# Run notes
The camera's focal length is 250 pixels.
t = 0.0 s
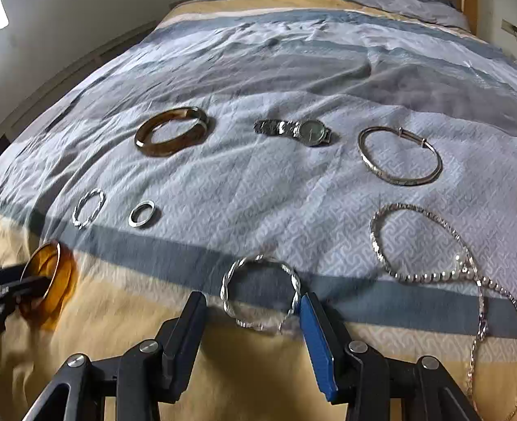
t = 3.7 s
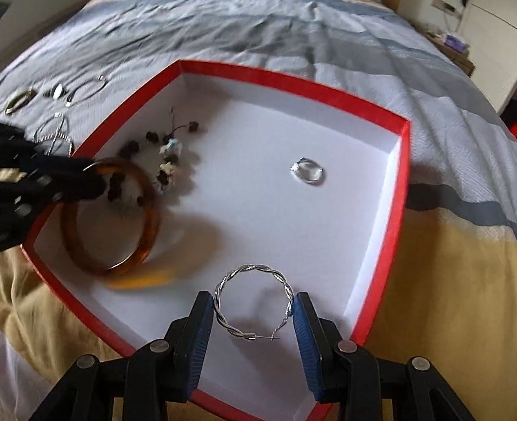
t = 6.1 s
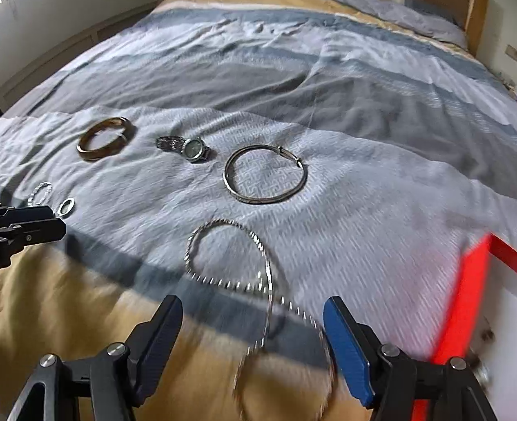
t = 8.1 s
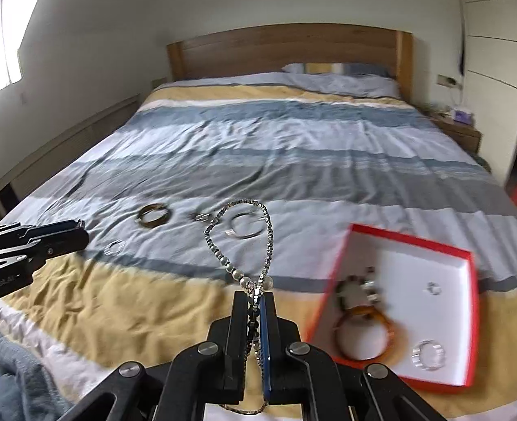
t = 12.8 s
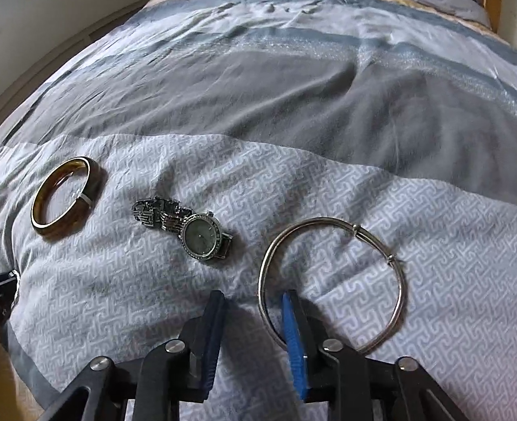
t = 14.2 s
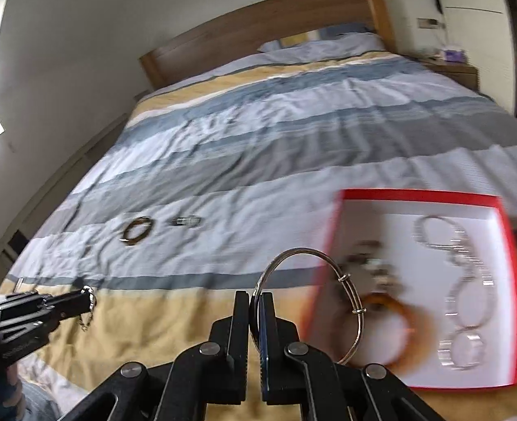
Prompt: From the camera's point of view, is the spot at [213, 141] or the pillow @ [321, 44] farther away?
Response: The pillow @ [321, 44].

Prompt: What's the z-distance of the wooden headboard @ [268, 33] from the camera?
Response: 141.8 cm.

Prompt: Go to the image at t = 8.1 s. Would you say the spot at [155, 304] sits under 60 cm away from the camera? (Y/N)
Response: Y.

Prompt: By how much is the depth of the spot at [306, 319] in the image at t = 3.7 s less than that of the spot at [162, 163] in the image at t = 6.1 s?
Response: 12.8 cm.

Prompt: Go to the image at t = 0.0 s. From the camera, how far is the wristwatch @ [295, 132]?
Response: 19.2 cm.

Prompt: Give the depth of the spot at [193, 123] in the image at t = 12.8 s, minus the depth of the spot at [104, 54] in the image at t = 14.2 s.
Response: -147.1 cm.

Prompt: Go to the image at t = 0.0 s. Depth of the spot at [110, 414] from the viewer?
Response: 7.7 cm.

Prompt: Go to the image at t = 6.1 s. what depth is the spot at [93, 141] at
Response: 25.4 cm.

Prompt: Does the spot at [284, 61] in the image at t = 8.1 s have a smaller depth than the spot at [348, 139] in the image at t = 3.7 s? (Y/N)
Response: N.

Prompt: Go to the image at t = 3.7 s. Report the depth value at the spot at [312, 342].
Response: 7.7 cm.

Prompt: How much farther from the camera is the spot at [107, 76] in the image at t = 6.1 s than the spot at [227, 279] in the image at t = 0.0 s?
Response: 28.5 cm.

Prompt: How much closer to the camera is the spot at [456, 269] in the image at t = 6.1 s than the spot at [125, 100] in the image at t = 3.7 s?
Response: 2.7 cm.

